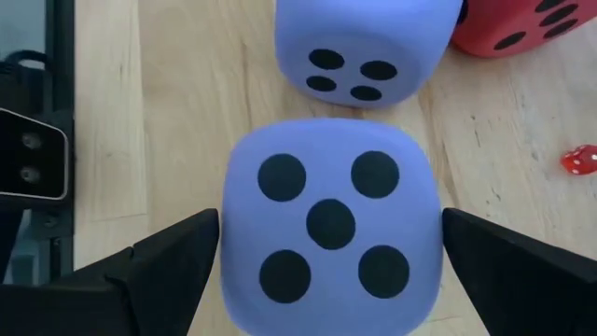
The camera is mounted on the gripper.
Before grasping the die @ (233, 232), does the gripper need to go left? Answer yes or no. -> yes
